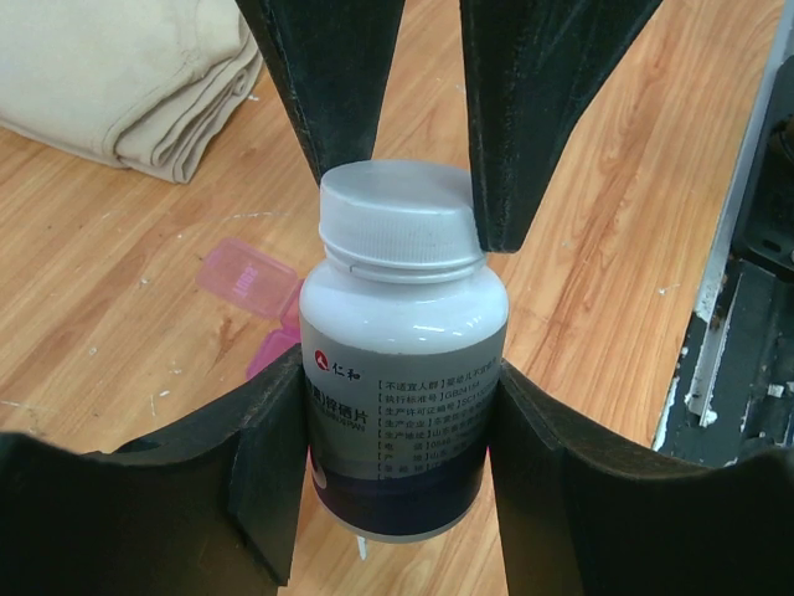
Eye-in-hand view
How long is the bottle at pixel (403, 304), measured along its longest visible side?
Answer:
Lengthwise, the bottle at pixel (403, 304) comes in at around 9.4 cm.
Quick check: width of the bottle at pixel (403, 304)?
Answer:
The width of the bottle at pixel (403, 304) is 4.5 cm.
How far from the bottle at pixel (403, 304) is the cap at pixel (392, 214)?
Answer:
Measured point to point, the cap at pixel (392, 214) and the bottle at pixel (403, 304) are 1.8 cm apart.
